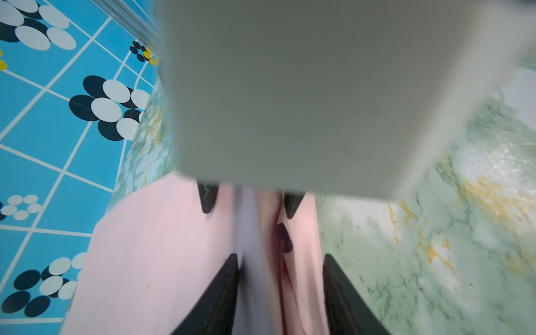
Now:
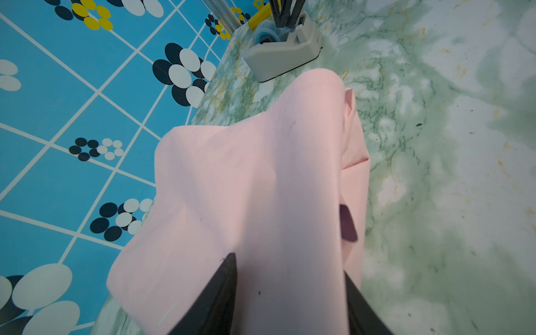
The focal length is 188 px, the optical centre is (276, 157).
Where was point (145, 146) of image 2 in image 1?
[71, 193]
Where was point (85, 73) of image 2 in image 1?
out of view
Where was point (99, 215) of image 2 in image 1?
[14, 289]
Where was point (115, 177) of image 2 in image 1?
[33, 238]
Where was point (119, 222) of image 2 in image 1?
[45, 290]
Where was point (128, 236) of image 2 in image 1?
[61, 304]
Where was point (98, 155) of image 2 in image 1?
[4, 217]
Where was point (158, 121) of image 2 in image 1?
[84, 163]
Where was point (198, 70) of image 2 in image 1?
[129, 101]
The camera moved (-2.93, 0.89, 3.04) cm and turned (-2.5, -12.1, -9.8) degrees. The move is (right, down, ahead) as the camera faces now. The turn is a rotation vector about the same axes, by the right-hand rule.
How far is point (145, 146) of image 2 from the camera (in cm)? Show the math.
Same point in image 1: (71, 193)
Lens distortion: small
Without the rotation = (71, 193) rotated by (2.5, 12.1, 9.8) degrees = (141, 153)
Disparity in y = 153 - 146 = 7 px, too small to triangulate
Depth by eye ≈ 39.9 cm
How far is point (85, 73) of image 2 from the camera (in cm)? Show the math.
Same point in image 1: out of view, so can't triangulate
Depth by eye ≈ 33.5 cm
